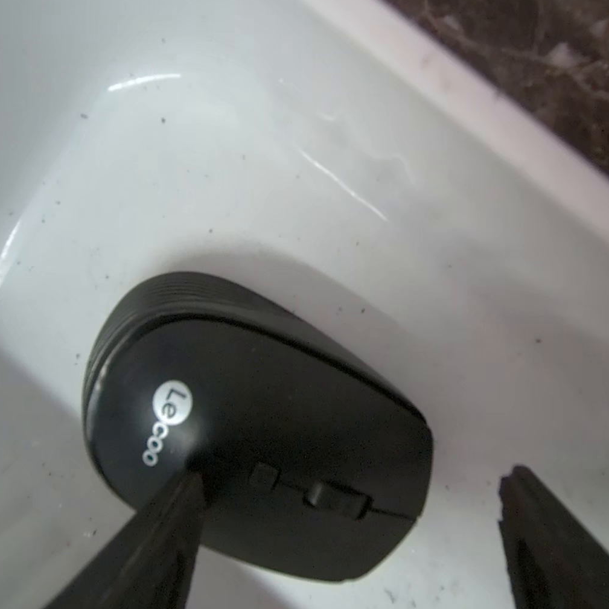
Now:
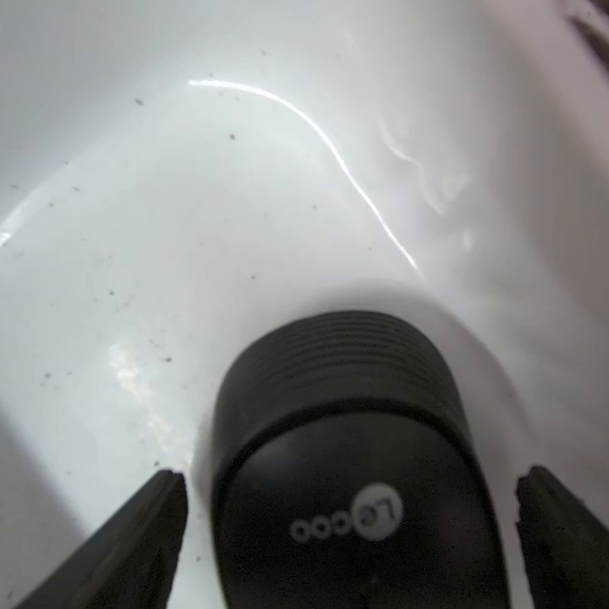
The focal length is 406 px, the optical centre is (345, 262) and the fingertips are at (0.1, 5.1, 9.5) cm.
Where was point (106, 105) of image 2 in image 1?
[59, 126]
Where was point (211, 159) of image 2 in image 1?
[153, 144]
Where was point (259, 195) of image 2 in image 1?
[197, 161]
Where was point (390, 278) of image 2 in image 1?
[322, 197]
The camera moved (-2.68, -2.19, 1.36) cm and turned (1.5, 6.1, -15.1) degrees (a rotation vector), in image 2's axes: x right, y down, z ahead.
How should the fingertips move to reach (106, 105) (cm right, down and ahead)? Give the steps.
Same point in image 1: (59, 126)
Lens distortion: small
With the camera's turn undone = (59, 126) rotated by (-1.5, -6.1, 15.1) degrees = (42, 47)
Parallax in x = 42 - 106 = -64 px
Pixels from centre = 42 - 345 = -303 px
Depth = (focal length * move right - pixels from centre * move ahead) / parallax = (406 * (-2.68) - (-303) * 1.36) / (-64) = (-1088.08 - (-412.08)) / (-64) = -676 / (-64) = 10.6 cm
Right of the camera ≈ -6.3 cm
Down from the camera ≈ -3.8 cm
Offset = (right, down, depth) - fingertips = (-6.3, -3.8, 10.6) - (0.1, 5.1, 9.5) = (-6.4, -8.9, 1.1) cm
Would closing now pinch that exact spot? no
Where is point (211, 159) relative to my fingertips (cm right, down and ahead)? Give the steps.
Same point in image 1: (153, 144)
Lens distortion: small
With the camera's turn undone = (153, 144) rotated by (-1.5, -6.1, 15.1) degrees = (138, 96)
Parallax in x = 138 - 211 = -73 px
Pixels from centre = 138 - 345 = -207 px
Depth = (focal length * move right - pixels from centre * move ahead) / parallax = (406 * (-2.68) - (-207) * 1.36) / (-73) = (-1088.08 - (-281.52)) / (-73) = -806.56 / (-73) = 11.0 cm
Right of the camera ≈ -3.7 cm
Down from the camera ≈ -2.6 cm
Offset = (right, down, depth) - fingertips = (-3.7, -2.6, 11.0) - (0.1, 5.1, 9.5) = (-3.8, -7.7, 1.5) cm
Would closing now pinch that exact spot? no
